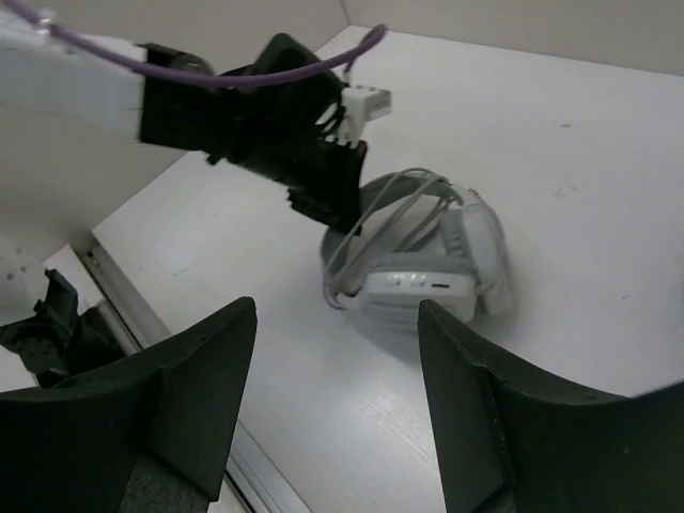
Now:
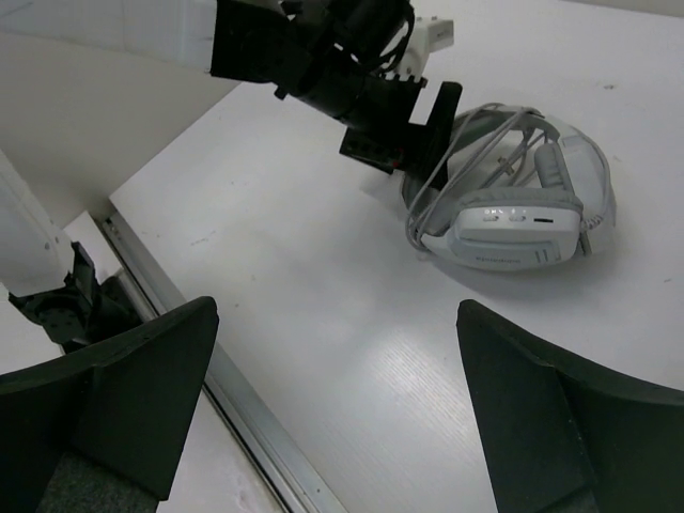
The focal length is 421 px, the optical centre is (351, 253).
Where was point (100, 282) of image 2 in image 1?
[81, 313]
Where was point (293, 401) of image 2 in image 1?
[274, 425]
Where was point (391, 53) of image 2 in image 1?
moved
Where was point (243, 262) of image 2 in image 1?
[225, 291]
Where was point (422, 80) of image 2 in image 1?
moved
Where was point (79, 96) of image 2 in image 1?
[66, 133]
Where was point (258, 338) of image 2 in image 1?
hidden
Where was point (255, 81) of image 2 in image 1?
moved
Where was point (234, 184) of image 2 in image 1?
[217, 217]
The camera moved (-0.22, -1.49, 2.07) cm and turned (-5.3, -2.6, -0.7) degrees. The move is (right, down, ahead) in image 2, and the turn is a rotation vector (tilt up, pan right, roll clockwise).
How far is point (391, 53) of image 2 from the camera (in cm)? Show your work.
Match in image 1: it moved, so can't triangulate
Depth: about 34.9 cm
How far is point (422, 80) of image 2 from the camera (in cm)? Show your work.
Match in image 1: it moved, so can't triangulate
Depth: about 39.6 cm
